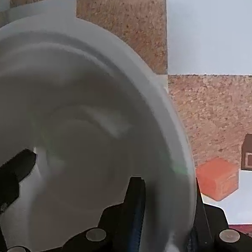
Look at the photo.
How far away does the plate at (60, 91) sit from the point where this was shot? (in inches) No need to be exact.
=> approximately 5 in
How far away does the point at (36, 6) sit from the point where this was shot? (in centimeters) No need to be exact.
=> approximately 18 cm
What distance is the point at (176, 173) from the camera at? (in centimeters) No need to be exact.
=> approximately 10 cm
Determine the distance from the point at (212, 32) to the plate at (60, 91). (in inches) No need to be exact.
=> approximately 4 in
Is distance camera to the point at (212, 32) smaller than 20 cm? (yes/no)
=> yes
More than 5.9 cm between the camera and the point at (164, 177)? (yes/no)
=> yes
